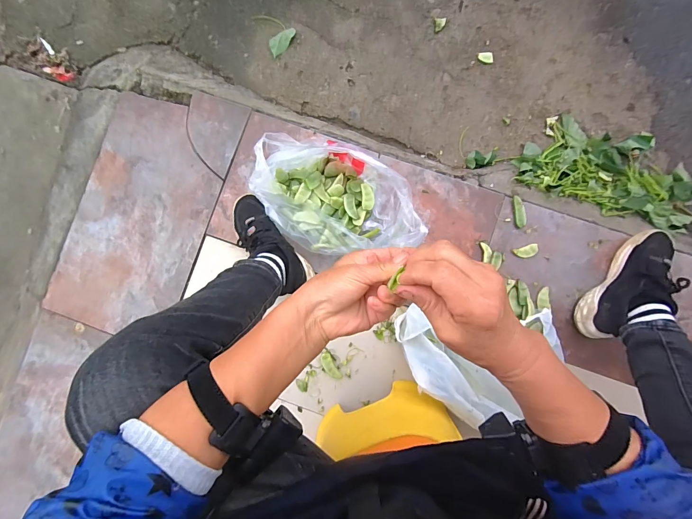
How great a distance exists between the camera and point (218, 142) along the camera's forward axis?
0.727m

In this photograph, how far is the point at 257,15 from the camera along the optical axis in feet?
2.707

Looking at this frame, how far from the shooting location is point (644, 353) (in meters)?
0.535

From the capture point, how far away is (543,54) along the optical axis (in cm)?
81.0

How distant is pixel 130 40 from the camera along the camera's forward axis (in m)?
0.802

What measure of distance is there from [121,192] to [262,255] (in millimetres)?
373

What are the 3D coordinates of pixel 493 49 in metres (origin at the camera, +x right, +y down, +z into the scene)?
(0.364, -0.520, 0.815)

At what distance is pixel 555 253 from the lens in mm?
707

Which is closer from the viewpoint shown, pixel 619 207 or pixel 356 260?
pixel 356 260

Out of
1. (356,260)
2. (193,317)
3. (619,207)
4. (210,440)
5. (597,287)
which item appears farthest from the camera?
(619,207)

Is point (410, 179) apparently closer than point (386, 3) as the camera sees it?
Yes

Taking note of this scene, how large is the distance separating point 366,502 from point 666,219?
90.8 cm

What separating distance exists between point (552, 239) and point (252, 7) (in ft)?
2.965

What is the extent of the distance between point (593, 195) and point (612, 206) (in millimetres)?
49

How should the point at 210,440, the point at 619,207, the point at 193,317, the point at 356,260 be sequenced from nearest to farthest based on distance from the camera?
the point at 210,440
the point at 356,260
the point at 193,317
the point at 619,207

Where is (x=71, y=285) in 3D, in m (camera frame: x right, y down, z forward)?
(-0.567, 0.053, 0.681)

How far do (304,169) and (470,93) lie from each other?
18.71 inches

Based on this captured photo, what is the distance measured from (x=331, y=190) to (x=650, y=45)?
0.876 m

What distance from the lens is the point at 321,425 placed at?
66.9cm

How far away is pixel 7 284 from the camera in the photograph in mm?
741

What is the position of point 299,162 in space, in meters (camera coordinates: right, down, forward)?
(-0.094, -0.197, 0.665)

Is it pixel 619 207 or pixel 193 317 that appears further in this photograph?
pixel 619 207

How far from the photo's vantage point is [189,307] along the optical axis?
394 mm
